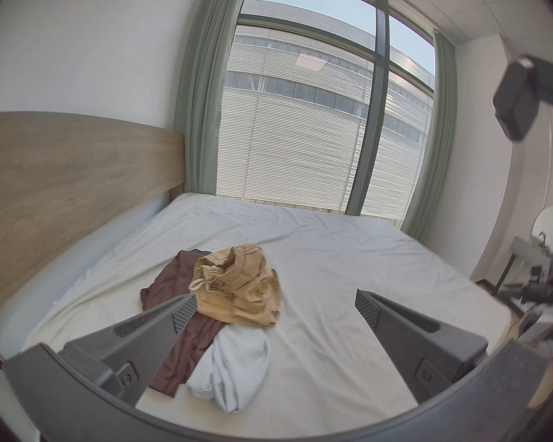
<question>camera to the point at column 164, row 272 distance pls
(Unit: inches)</question>
<answer>roughly 16.7 inches</answer>
<question>camera to the point at column 404, row 114 distance pls
(Unit: inches)</question>
<answer>roughly 53.1 inches</answer>
<question>camera to the point at column 316, row 341 distance pls
(Unit: inches)</question>
<answer>roughly 15.5 inches</answer>
<question>camera to the point at column 294, row 205 distance pls
(Unit: inches)</question>
<answer>roughly 63.6 inches</answer>
<question>camera to the point at column 266, row 292 distance pls
(Unit: inches)</question>
<answer>roughly 17.9 inches</answer>
<question>camera to the point at column 263, row 290 distance pls
(Unit: inches)</question>
<answer>roughly 17.9 inches</answer>
<question>Estimate how far from the lens the point at column 171, row 143 is. (Unit: inches)</question>
<answer>roughly 37.3 inches</answer>
